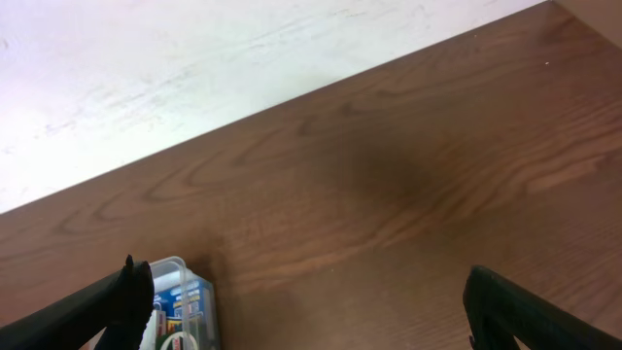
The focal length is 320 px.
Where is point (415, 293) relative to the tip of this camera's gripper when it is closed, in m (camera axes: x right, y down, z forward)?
(0.143, 0.124, 0.322)

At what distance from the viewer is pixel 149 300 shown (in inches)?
3.73

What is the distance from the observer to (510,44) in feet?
1.916

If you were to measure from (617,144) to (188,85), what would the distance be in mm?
677

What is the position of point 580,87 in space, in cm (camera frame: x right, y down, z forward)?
(44.0, -13.8, 50.4)

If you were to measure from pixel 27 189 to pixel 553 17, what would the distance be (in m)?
1.110

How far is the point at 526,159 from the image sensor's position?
46.8 centimetres

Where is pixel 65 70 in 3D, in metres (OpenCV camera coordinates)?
(-0.376, -0.160, 0.483)

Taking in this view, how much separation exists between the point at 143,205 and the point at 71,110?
0.205m

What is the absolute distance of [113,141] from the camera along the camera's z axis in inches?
24.34

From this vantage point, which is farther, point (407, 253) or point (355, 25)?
point (355, 25)

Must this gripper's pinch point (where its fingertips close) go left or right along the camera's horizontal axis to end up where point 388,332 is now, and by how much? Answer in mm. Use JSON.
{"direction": "right", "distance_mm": 103}

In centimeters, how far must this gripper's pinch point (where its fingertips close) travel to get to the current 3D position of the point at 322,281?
38.0

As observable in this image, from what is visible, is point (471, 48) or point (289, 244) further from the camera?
point (471, 48)

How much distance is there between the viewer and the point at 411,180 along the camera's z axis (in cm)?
49.8

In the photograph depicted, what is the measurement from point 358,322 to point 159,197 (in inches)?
16.85

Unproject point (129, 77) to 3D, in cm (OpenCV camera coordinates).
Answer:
(-29.6, -16.0, 51.9)

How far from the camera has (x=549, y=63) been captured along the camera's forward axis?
542 millimetres

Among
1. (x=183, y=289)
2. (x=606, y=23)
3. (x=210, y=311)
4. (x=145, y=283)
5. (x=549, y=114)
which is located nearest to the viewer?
(x=145, y=283)

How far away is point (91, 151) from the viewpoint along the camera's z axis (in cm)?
62.2

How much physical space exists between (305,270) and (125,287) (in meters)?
0.405

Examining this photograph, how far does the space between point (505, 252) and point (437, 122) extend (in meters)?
0.231

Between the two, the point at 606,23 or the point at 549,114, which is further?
the point at 606,23

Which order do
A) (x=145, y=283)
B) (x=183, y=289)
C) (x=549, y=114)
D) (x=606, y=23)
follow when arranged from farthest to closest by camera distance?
(x=606, y=23) > (x=549, y=114) > (x=183, y=289) > (x=145, y=283)

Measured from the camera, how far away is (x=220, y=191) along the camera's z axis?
0.580 m

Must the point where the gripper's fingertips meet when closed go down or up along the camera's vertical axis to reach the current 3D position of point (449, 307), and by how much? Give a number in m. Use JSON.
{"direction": "down", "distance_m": 0.136}

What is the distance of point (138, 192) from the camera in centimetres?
62.8
